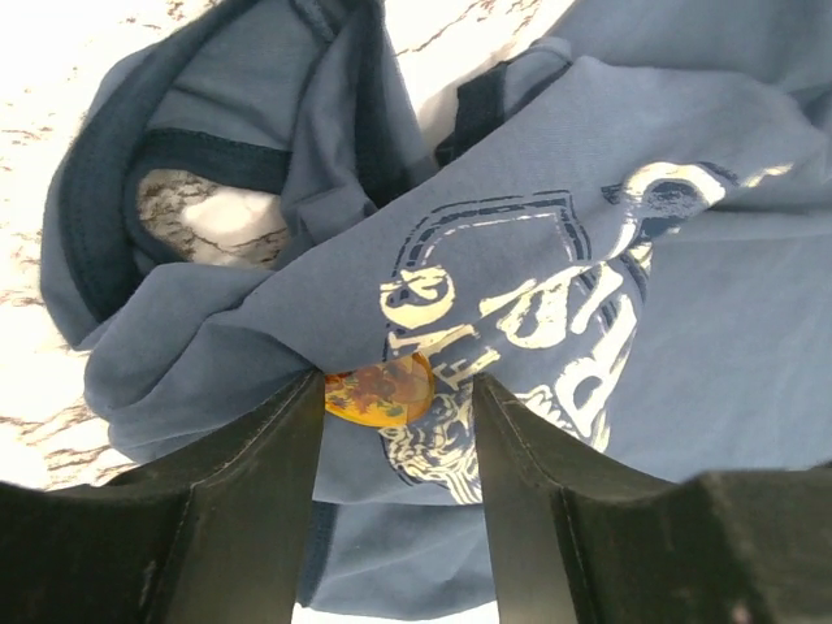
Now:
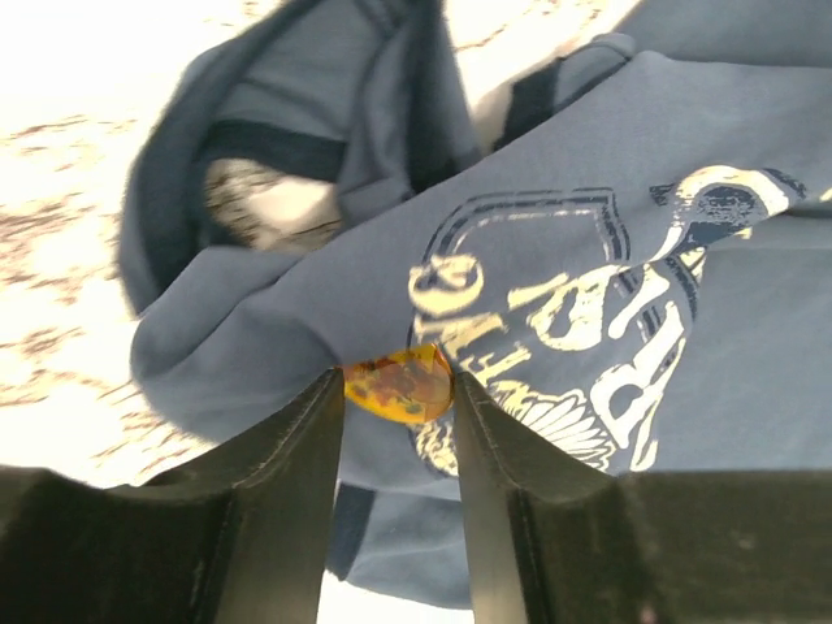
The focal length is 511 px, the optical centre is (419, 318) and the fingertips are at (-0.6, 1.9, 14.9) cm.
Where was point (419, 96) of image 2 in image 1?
[367, 103]
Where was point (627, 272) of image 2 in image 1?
[587, 271]
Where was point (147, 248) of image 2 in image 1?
[76, 270]
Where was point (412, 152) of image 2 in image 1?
[361, 160]
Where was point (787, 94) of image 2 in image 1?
[705, 95]
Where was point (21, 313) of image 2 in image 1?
out of view
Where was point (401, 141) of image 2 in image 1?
[349, 148]
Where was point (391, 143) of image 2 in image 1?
[340, 151]
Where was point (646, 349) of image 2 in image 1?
[604, 341]
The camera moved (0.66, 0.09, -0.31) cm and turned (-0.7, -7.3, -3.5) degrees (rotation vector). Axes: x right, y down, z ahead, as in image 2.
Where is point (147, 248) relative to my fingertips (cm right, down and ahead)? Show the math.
Match in image 1: (76, 270)
Lens distortion: small
Corrected for the turn = (76, 270) rotated by (0.7, 7.3, 3.5) degrees = (166, 250)
Shift in x = 166 - 147 = 19 px
Pixels from centre = 166 - 419 = -253 px
Depth = (focal length · move right - pixels from centre · move ahead) / shift = (511 · 0.66 - (-253) · (-0.31)) / 19 = (337.26 - 78.43) / 19 = 258.83 / 19 = 13.6 cm
Right of the camera = (x - centre x) · depth / focal length = (147 - 419) · 13.6 / 511 = -7.2 cm
Down from the camera = (y - centre y) · depth / focal length = (248 - 318) · 13.6 / 511 = -1.9 cm
Offset = (right, down, depth) - fingertips = (-7.2, -1.9, 13.6) - (-0.6, 1.9, 14.9) = (-6.6, -3.8, -1.3) cm
Would closing now pinch that exact spot? no
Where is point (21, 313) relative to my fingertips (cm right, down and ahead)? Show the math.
Match in image 1: out of view, so can't triangulate
Estimated depth ≈ 17.4 cm
Right of the camera ≈ -13.8 cm
Down from the camera ≈ -0.1 cm
Offset = (right, down, depth) - fingertips = (-13.8, -0.1, 17.4) - (-0.6, 1.9, 14.9) = (-13.2, -2.0, 2.5) cm
Would closing now pinch that exact spot? no
